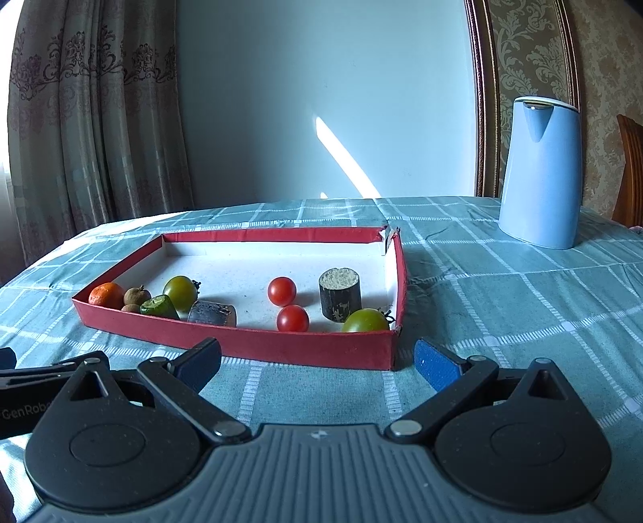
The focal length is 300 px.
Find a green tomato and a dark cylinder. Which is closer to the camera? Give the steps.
Green tomato: pixel (365, 320), depth ≈ 19.5 cm
Dark cylinder: pixel (340, 295), depth ≈ 23.2 cm
Comparison: 19.5 < 23.2
Closer: green tomato
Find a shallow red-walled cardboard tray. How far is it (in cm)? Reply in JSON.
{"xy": [371, 351], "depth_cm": 18.4}
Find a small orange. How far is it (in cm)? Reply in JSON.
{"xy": [108, 295], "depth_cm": 24.3}
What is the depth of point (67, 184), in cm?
69.0
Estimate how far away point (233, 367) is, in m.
0.203
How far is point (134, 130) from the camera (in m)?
0.960
